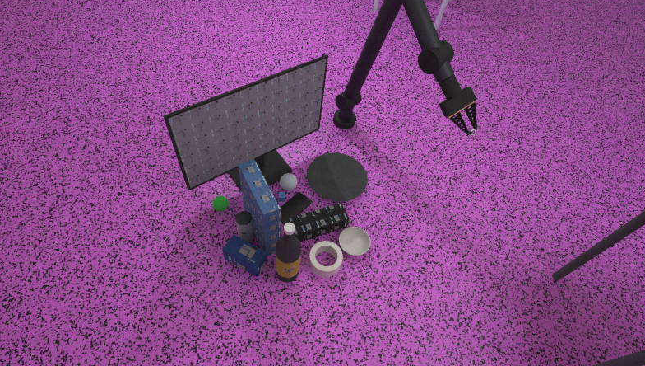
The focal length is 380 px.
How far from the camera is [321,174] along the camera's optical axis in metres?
1.53

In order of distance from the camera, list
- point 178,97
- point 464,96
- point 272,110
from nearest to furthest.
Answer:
point 464,96, point 272,110, point 178,97

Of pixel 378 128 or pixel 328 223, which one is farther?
pixel 378 128

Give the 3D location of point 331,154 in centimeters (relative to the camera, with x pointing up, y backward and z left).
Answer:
(11.8, -158.4, -3.6)

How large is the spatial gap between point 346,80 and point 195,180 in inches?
37.56

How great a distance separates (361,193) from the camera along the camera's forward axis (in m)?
1.48

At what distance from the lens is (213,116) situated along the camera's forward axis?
1157 mm

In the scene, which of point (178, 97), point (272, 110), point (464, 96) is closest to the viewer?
point (464, 96)

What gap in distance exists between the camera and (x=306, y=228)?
1306mm

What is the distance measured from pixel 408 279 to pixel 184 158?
0.84 meters

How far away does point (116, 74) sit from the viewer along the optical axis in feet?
5.81

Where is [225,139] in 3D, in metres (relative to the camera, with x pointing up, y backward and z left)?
(0.143, -1.262, 0.320)

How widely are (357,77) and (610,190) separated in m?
1.19

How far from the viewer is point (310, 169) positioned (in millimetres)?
1528

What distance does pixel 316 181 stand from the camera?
1498 mm

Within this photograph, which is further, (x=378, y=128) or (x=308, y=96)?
(x=378, y=128)

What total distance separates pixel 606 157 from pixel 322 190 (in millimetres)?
1337

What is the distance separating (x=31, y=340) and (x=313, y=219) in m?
0.90

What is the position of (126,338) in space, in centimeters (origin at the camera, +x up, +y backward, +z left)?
(-45.4, -110.8, 57.5)

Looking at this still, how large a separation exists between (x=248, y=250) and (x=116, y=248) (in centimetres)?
45.4

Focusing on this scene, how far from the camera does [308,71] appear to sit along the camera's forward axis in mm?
1276

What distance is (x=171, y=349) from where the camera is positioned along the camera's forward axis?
110.2cm
